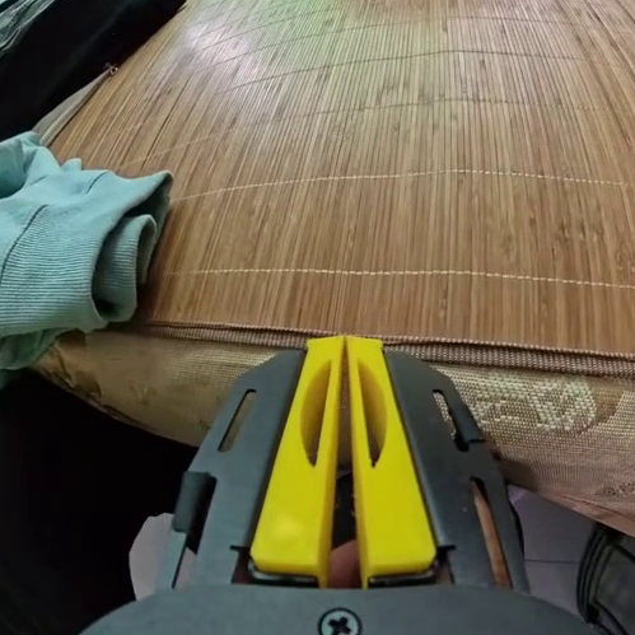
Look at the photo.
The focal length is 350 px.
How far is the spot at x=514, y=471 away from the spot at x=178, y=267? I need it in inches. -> 10.1 inches
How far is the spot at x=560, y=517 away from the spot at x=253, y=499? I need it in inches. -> 30.1 inches
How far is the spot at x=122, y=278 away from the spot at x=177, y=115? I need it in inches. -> 8.7 inches
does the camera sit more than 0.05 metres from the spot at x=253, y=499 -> yep
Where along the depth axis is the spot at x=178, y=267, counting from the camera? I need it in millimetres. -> 251 millimetres
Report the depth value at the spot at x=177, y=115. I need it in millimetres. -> 332 millimetres
